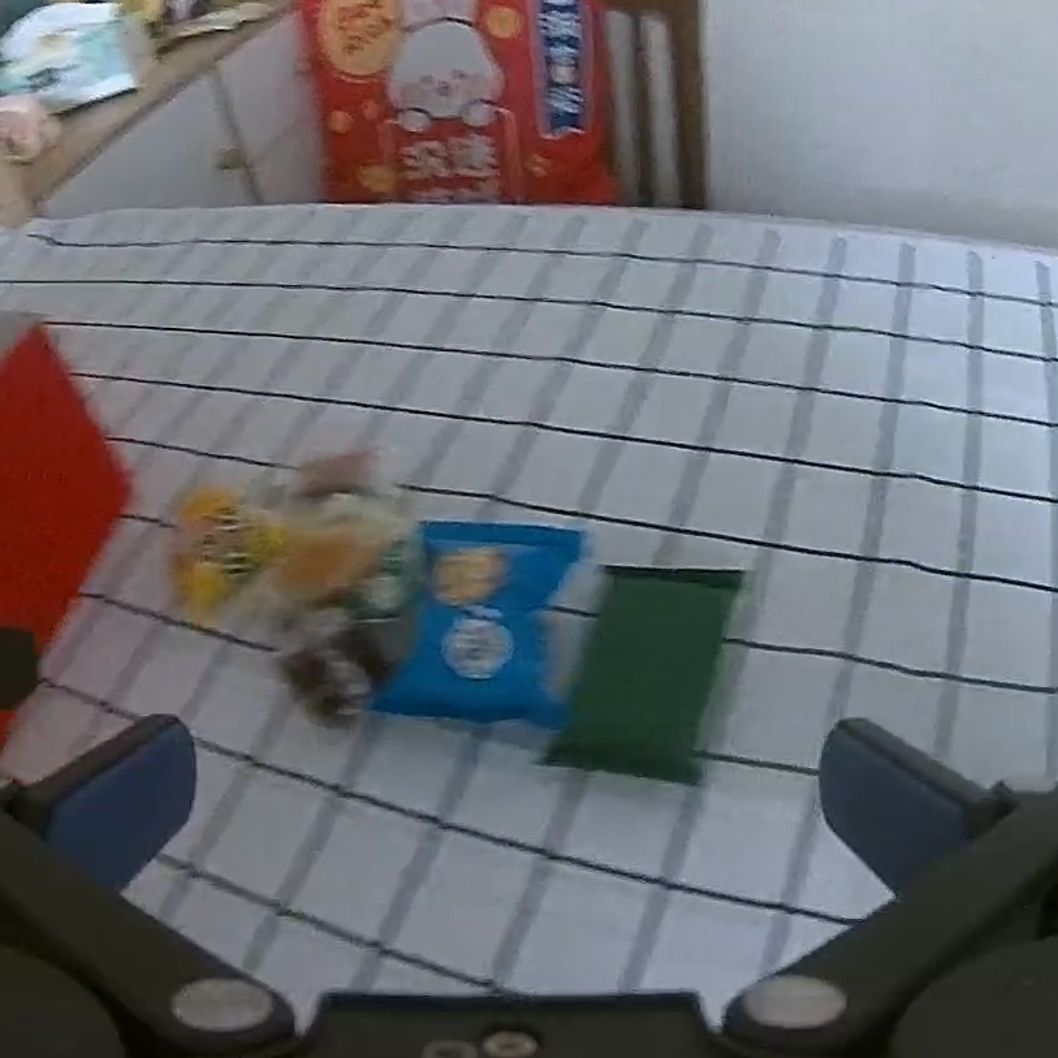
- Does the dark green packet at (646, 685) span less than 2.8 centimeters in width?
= No
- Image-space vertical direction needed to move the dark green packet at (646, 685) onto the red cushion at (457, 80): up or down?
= up
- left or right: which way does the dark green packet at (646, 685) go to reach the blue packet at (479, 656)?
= left
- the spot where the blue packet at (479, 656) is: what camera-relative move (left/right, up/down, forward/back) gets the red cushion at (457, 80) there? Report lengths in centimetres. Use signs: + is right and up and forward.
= [5.3, -51.1, -68.6]
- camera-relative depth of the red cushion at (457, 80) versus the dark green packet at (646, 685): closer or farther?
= farther
